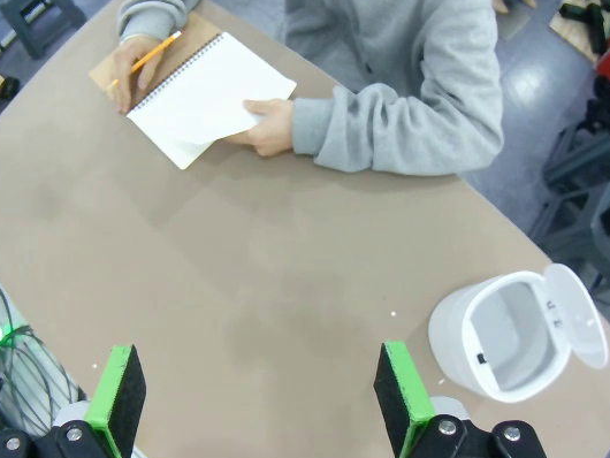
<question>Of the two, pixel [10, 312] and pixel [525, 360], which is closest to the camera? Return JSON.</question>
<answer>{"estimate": "pixel [525, 360]"}</answer>
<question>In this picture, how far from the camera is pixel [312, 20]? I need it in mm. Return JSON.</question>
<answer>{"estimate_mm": 715}</answer>
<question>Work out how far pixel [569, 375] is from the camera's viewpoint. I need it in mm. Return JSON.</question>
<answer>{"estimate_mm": 510}</answer>
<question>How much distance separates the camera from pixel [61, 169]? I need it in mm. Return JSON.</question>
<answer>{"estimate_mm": 594}</answer>
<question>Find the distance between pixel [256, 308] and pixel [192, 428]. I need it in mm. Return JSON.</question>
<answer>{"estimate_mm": 189}</answer>
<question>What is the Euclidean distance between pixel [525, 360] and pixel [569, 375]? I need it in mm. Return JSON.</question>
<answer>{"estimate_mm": 122}</answer>
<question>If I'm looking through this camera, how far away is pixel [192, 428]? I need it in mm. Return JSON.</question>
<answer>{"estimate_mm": 507}</answer>
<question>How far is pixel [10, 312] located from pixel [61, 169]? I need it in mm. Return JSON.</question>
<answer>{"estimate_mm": 331}</answer>
